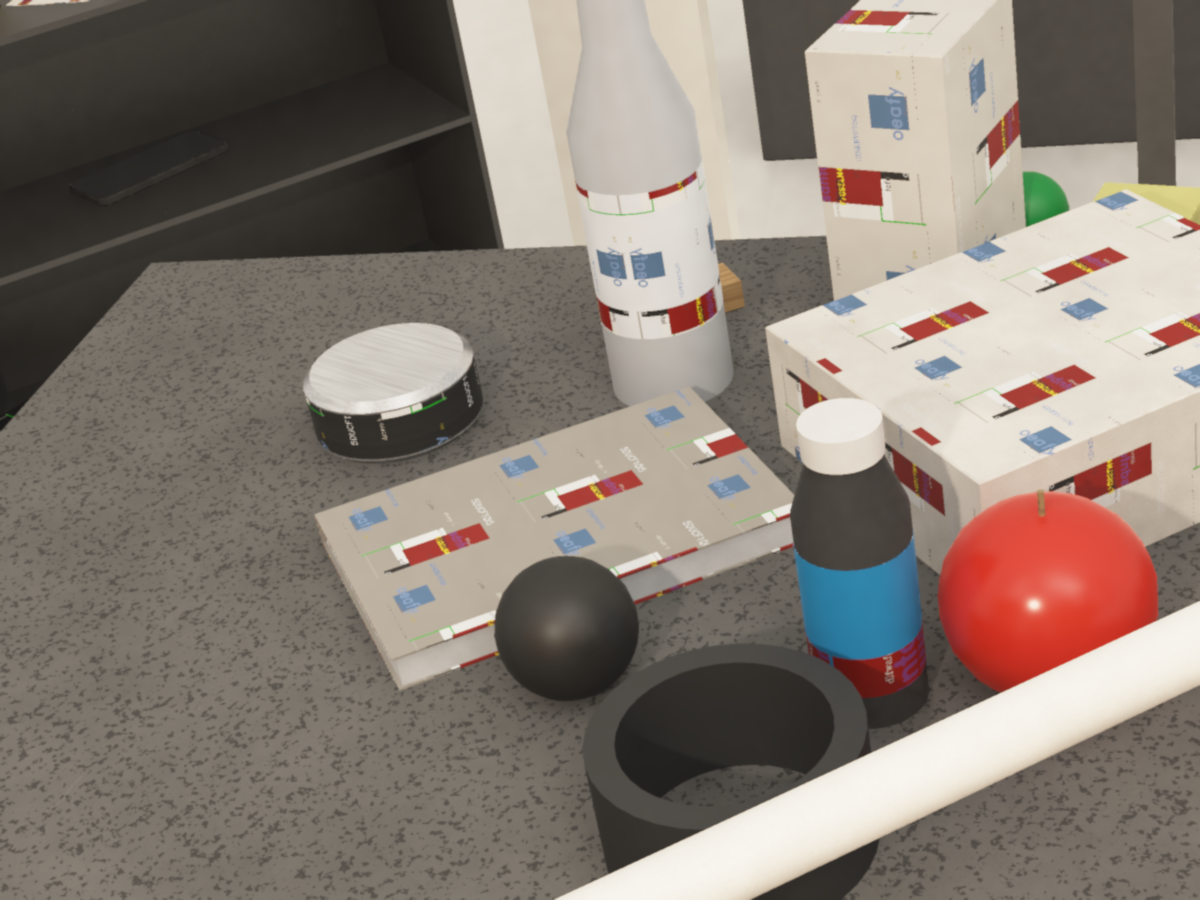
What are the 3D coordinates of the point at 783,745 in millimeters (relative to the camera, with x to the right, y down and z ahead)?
(67, 108, 747)

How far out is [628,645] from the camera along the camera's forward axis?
788 mm

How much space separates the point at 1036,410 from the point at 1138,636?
0.321 meters

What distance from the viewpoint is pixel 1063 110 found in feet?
8.740

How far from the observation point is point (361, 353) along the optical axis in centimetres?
101.6

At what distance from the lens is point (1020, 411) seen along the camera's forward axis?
81.6 centimetres

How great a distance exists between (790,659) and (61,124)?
147.2cm

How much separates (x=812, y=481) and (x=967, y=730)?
0.809ft

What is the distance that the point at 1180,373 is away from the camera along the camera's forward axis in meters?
0.820

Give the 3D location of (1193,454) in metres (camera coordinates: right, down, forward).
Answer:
(0.238, 0.002, 0.822)

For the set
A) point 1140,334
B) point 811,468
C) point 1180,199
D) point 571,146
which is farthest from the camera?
point 1180,199

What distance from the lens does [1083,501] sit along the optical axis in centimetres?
74.6

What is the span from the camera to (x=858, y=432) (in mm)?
711

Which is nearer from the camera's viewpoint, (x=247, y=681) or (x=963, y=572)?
(x=963, y=572)

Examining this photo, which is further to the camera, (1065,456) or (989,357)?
(989,357)

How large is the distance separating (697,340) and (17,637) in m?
0.340

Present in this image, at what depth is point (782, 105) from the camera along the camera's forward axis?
2754 millimetres
